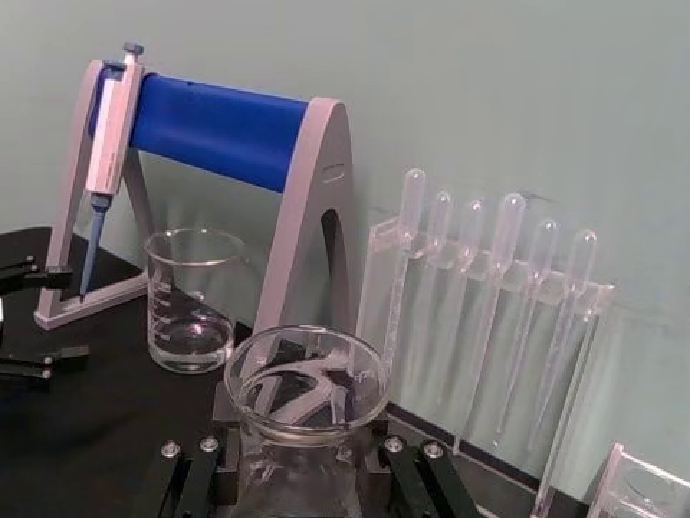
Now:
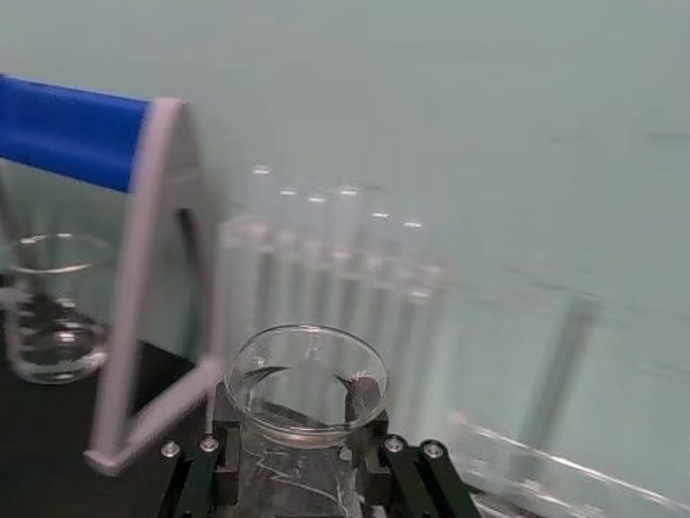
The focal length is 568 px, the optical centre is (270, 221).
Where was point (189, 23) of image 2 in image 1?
[340, 23]
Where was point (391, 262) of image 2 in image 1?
[554, 276]
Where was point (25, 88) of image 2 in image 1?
[179, 87]
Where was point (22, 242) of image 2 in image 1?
[163, 234]
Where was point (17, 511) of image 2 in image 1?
hidden
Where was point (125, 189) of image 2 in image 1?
[280, 187]
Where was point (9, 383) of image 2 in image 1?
[149, 367]
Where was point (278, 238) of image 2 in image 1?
[430, 244]
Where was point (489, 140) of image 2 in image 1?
[681, 148]
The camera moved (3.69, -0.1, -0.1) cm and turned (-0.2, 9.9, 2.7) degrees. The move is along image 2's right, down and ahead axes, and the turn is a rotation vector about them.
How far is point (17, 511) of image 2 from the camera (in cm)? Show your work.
Match in image 1: hidden, so can't triangulate
Estimated depth ≈ 38.2 cm
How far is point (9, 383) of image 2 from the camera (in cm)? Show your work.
Match in image 1: (149, 367)
Lens distortion: small
Corrected for the turn = (149, 367) rotated by (0.2, -9.9, -2.7) degrees = (49, 381)
Disparity in x = 49 - 9 = 40 px
Pixels from centre = 49 - 270 = -221 px
Depth = (focal length * move right - pixels from centre * move ahead) / disparity = (568 * 3.69 - (-221) * (-0.1)) / 40 = (2095.92 - 22.1) / 40 = 2073.82 / 40 = 51.8 cm
